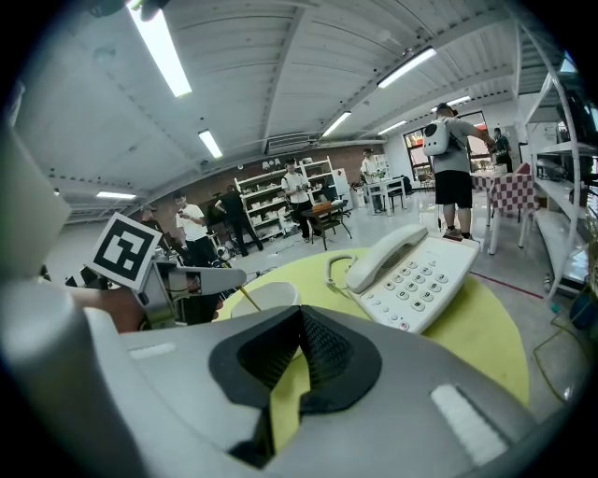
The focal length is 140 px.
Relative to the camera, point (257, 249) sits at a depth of eleven feet.
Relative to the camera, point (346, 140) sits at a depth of thirteen feet.
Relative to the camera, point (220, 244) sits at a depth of twelve feet.
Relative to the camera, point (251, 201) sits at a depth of twelve feet.
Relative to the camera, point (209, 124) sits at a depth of six feet.
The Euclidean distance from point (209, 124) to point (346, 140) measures thirteen feet.
